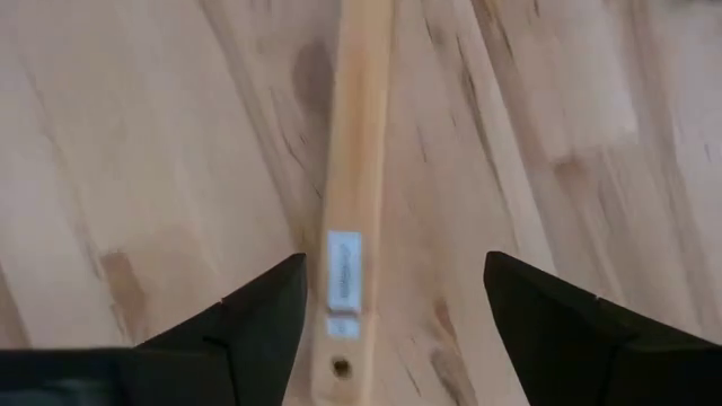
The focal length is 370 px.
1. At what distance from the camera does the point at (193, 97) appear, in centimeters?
around 14.8 centimeters
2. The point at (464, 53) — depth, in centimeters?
around 13.9 centimeters
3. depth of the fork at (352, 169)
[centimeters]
around 14.1 centimeters
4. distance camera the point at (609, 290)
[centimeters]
around 13.9 centimeters
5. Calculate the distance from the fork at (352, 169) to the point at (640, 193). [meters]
around 0.109 meters
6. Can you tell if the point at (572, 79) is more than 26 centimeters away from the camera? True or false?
false
